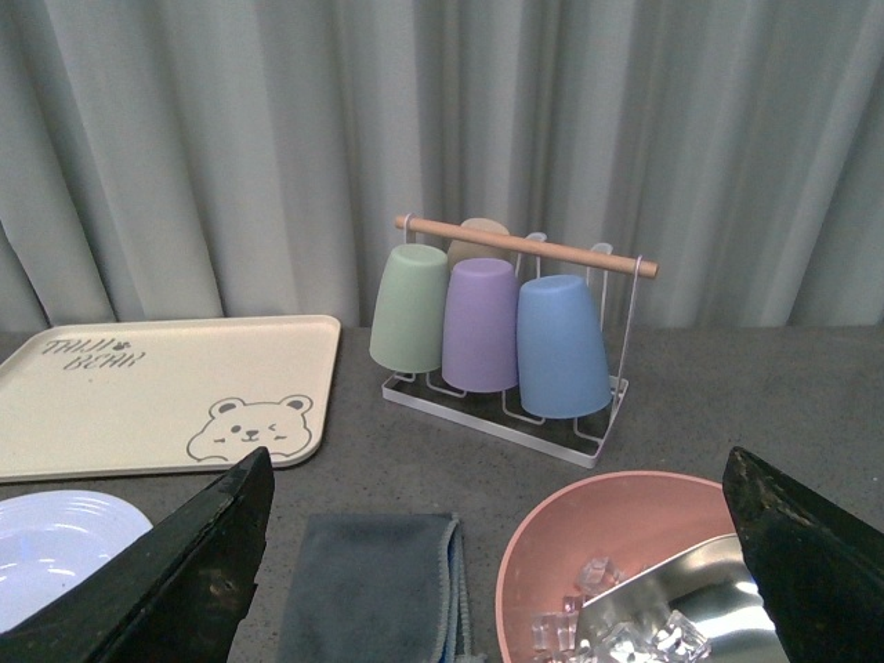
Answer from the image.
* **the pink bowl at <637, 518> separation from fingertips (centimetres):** 30.4
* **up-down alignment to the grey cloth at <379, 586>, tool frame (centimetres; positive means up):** -27.6
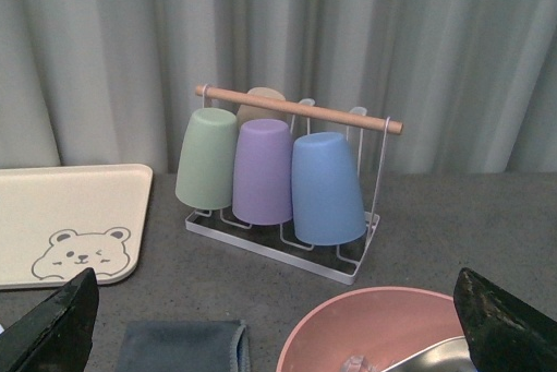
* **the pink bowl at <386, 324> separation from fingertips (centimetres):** 30.4
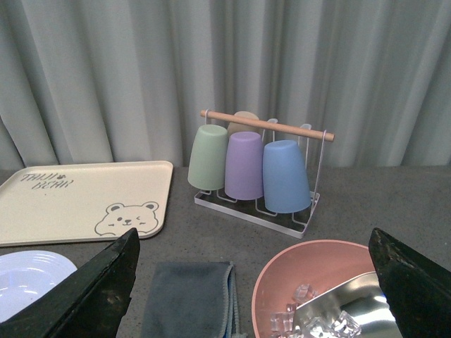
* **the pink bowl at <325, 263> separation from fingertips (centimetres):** 30.4
